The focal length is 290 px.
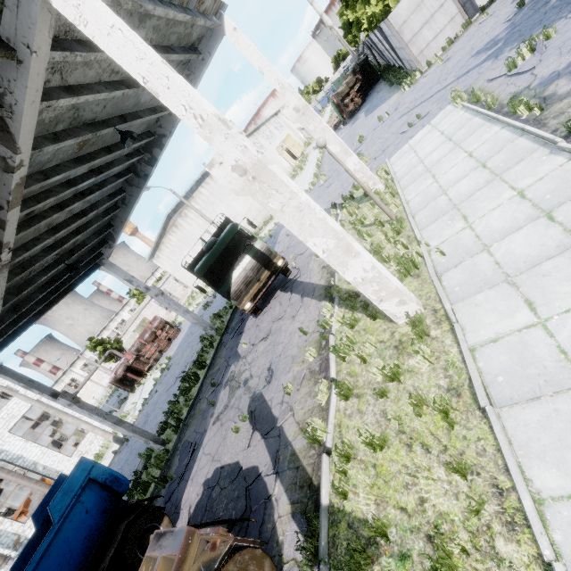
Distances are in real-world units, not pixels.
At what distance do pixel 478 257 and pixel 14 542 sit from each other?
3292cm

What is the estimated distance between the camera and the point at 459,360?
4578 millimetres

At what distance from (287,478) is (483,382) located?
13.9 feet

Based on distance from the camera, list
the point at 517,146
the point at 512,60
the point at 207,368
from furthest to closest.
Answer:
the point at 207,368, the point at 512,60, the point at 517,146

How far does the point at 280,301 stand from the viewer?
12.6m

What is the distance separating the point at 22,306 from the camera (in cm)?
1117

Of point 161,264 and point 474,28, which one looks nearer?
point 474,28

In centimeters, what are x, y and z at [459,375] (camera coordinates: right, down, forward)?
(270, 140, 445)

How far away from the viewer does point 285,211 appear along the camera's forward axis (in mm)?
4941

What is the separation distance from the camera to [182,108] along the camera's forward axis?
4.21 meters

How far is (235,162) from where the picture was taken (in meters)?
4.57

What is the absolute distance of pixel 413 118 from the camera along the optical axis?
13914 mm

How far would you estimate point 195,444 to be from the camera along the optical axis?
10367mm

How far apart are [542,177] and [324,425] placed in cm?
646

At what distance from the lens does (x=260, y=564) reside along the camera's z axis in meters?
4.48

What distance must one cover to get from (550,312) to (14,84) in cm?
858

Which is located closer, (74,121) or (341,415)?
(341,415)

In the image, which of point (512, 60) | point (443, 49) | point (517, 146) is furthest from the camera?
point (443, 49)

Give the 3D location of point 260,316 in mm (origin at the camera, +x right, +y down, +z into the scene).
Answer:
(-1198, 1450, 13453)

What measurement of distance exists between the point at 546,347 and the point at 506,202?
11.4 ft

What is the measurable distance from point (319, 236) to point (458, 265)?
3038 millimetres

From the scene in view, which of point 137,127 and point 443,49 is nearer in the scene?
point 137,127

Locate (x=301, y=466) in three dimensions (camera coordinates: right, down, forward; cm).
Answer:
(32, 370, 585)
